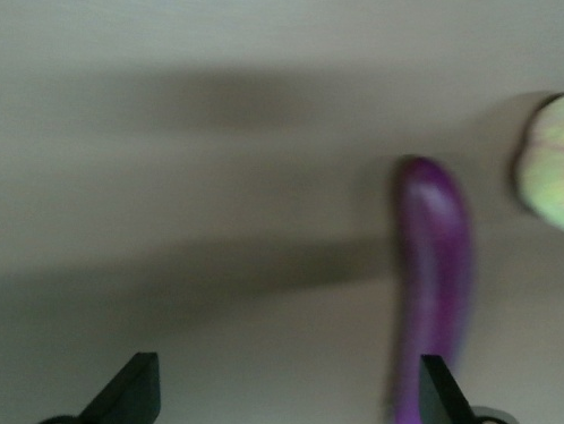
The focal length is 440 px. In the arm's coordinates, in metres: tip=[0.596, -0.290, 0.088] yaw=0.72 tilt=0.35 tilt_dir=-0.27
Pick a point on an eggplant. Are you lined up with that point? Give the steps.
Eggplant: pixel (434, 283)
Where the gripper would land: (267, 249)
Offset right in the image ≈ 0.086 m
Offset up in the image ≈ -0.014 m
Image right, in the arm's axes = (cos(yaw), sin(yaw)) = (cos(0.72), sin(0.72)) = (0.752, 0.659)
Image up, in the arm's axes = (-sin(yaw), cos(yaw)) = (-0.659, 0.752)
Move = offset right · image right + offset up · image up = 0.086 · (0.752, 0.659) + (-0.014) · (-0.659, 0.752) = (0.074, 0.046) m
Target = tip + move = (0.596, -0.290) + (0.074, 0.046) = (0.670, -0.244) m
Distance to move = √(0.074² + 0.046²) = 0.087 m
Lined up (within 0.02 m)? 0.087 ≥ 0.02, so no
